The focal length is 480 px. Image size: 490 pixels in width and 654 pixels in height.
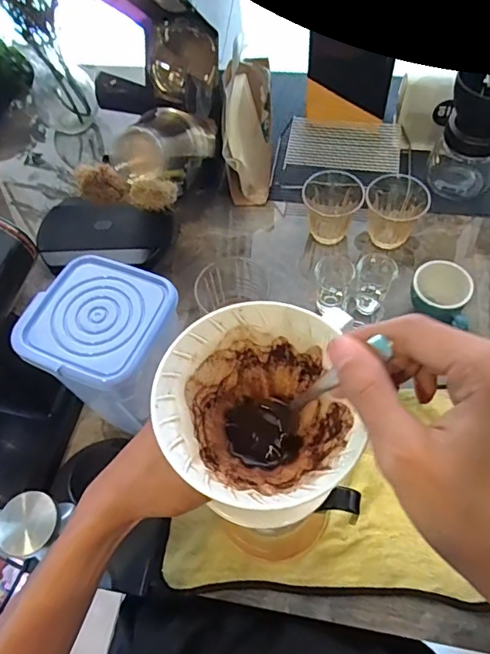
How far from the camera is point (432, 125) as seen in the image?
27.21 inches

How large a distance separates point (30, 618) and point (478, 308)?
21.27 inches

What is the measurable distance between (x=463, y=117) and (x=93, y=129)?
57.3 centimetres

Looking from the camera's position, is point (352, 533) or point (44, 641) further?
point (352, 533)

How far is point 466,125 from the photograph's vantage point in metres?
0.588

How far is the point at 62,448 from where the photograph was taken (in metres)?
0.528

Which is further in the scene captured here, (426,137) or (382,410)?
(426,137)

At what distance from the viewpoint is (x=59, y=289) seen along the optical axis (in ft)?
1.308

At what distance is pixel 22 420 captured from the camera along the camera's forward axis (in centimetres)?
53.6

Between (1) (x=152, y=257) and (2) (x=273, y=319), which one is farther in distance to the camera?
(1) (x=152, y=257)

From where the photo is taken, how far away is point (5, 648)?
281 mm

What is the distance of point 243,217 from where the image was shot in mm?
692

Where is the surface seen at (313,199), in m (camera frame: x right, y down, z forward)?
(0.088, -0.165, 0.624)

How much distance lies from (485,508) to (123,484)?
0.200m

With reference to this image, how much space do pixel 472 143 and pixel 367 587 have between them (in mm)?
519

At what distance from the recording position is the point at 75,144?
0.823 metres

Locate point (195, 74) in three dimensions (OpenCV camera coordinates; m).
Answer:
(-0.065, -0.333, 0.637)

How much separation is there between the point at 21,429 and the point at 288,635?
0.344 metres

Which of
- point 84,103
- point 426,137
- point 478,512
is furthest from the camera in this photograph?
point 84,103

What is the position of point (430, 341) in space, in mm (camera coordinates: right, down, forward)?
(75, 6, 195)

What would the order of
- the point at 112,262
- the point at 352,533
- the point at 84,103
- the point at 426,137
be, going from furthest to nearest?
1. the point at 84,103
2. the point at 426,137
3. the point at 352,533
4. the point at 112,262

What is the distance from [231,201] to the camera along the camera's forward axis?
2.261ft

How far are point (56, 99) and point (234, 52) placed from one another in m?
0.310
